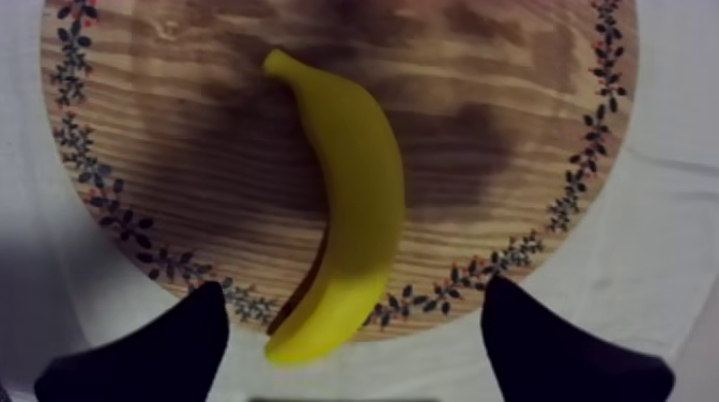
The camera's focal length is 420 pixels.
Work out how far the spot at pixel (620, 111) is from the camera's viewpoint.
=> About 19.5 centimeters
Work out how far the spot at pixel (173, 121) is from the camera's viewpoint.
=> About 16.6 centimeters
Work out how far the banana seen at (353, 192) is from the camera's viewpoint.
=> About 16.3 centimeters
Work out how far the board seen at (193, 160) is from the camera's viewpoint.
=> About 17.4 centimeters
